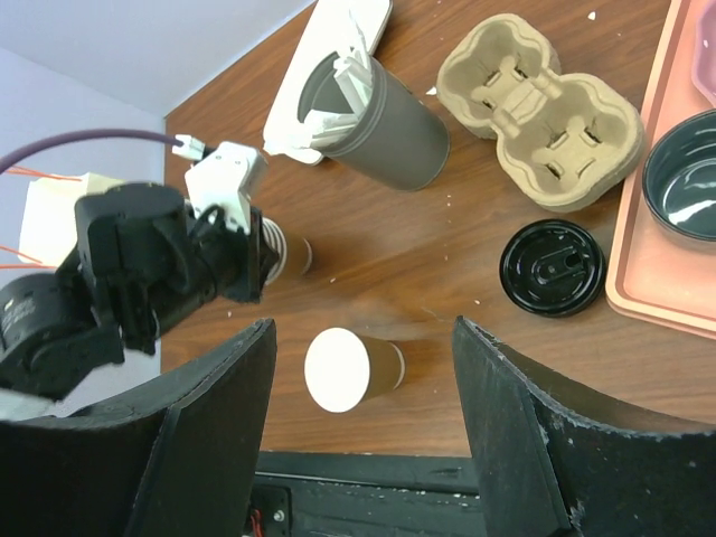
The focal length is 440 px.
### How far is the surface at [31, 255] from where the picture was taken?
roughly 56.5 cm

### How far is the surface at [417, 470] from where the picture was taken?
roughly 50.0 cm

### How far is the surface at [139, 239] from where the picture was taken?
roughly 30.4 cm

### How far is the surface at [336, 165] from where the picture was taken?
roughly 64.0 cm

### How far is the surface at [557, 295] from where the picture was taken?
roughly 40.9 cm

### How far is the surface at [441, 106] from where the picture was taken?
roughly 54.4 cm

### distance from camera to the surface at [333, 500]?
roughly 56.2 cm

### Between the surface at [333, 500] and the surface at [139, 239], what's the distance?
roughly 42.2 cm

